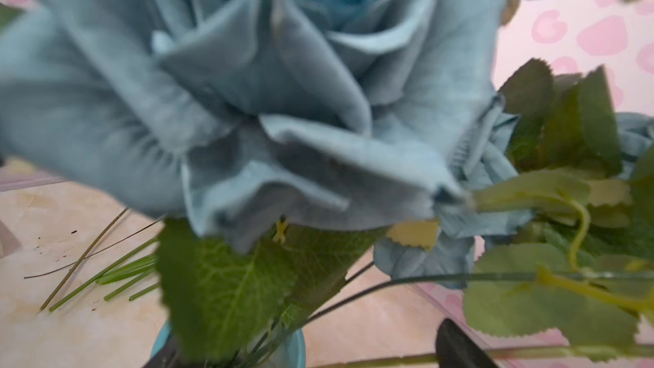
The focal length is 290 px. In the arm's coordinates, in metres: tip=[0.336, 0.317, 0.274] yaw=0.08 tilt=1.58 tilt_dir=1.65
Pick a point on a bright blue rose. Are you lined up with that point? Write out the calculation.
Bright blue rose: at (171, 74)
Spot straight below the gripper: (314, 337)
Offset right in the picture ≈ -0.044 m
Offset up in the picture ≈ -0.011 m, after correcting for the viewing angle (in raw pixels, the point is above the landing spot)
Picture right, in the arm's axes = (cos(yaw), sin(yaw)) = (cos(0.08), sin(0.08)) = (0.997, 0.080)
Picture up, in the arm's axes = (-sin(yaw), cos(yaw)) = (-0.080, 0.997)
Move = offset right × picture right + offset up × picture up = -0.044 × (0.997, 0.080) + (-0.011) × (-0.080, 0.997) = (-0.043, -0.014) m
Goal = tip + move = (0.336, 0.317) + (-0.043, -0.014) = (0.293, 0.303) m
Distance to move = √((-0.043)² + (-0.014)²) = 0.045 m
Lined up (within 0.02 m)? 0.045 ≥ 0.02, so no
